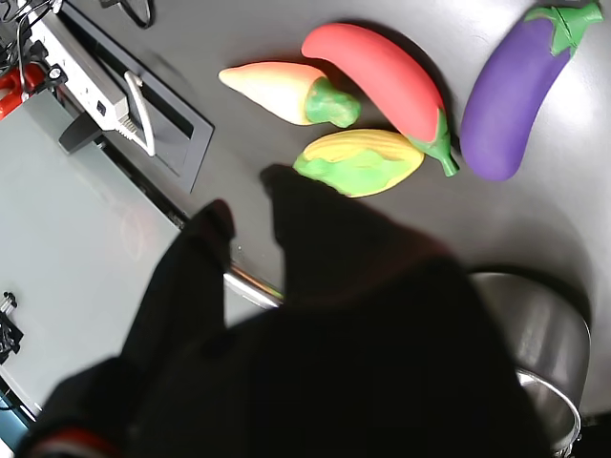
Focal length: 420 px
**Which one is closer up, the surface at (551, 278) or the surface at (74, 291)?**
The surface at (551, 278) is in front.

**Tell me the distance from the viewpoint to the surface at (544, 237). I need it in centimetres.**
Maybe 27.1 cm.

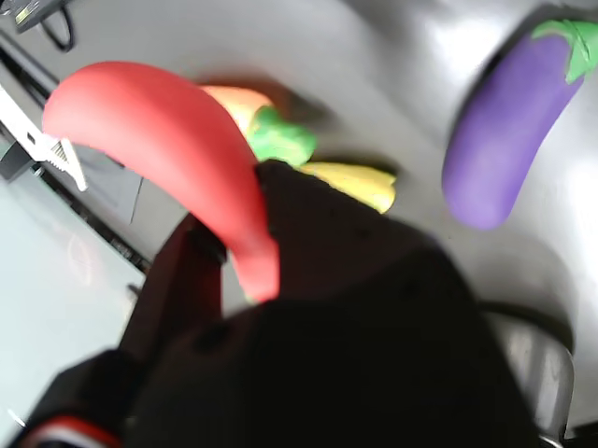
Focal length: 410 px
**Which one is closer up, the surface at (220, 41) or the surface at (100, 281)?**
The surface at (220, 41) is in front.

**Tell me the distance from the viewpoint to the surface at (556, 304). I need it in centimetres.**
Maybe 24.1 cm.

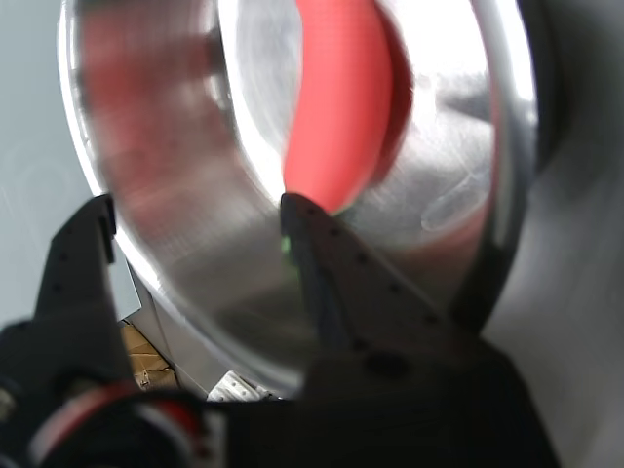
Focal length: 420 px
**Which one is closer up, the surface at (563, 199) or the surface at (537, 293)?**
The surface at (563, 199) is in front.

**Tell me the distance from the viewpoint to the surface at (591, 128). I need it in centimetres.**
Maybe 12.1 cm.

